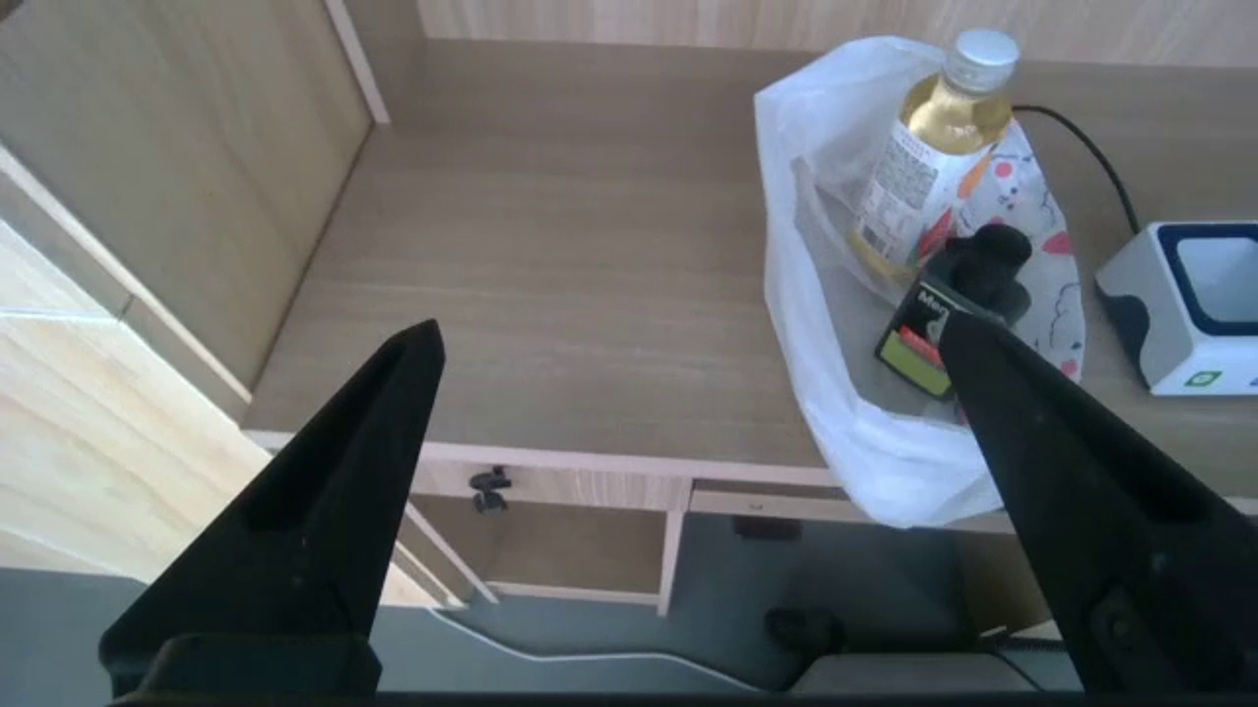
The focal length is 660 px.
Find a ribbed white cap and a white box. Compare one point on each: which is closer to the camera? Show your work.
Ribbed white cap: at (979, 61), depth ~ 38.2 cm
White box: at (1176, 283), depth ~ 43.6 cm
Compare the depths: 38.2 < 43.6
Closer: ribbed white cap
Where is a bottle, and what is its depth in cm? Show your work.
Location: (950, 126)
Edge pixels: (891, 137), (977, 181)
Size in the image = sqrt((977 - 891)**2 + (181 - 137)**2) = 97 px
True size ~ 6.6 cm
Distance = focal length * true size / size in the image = 660 * 6.6 / 97 = 44.9 cm
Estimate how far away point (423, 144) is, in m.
0.60
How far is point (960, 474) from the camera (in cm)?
35.2
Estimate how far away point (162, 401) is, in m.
0.45
